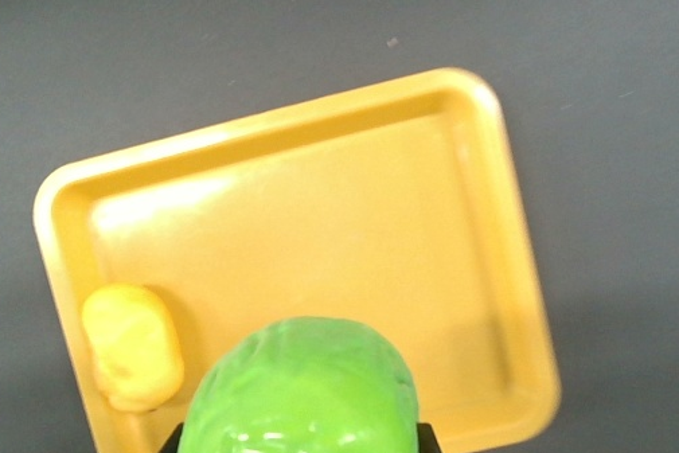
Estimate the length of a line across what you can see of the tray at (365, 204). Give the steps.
Actual span ≈ 32.6 cm
Edge pixels: (71, 356), (529, 242)
Span in the image = √((529 − 71)² + (356 − 242)²) = 472 px
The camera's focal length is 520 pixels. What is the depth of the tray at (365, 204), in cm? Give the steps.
Depth = focal length × actual span ÷ span in the image = 520 × 32.6 ÷ 472 = 35.9 cm
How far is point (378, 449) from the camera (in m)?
0.126
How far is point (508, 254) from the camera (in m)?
0.358
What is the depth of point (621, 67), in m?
0.373
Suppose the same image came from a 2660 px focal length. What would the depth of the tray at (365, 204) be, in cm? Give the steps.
Depth = focal length × actual span ÷ span in the image = 2660 × 32.6 ÷ 472 = 183.7 cm
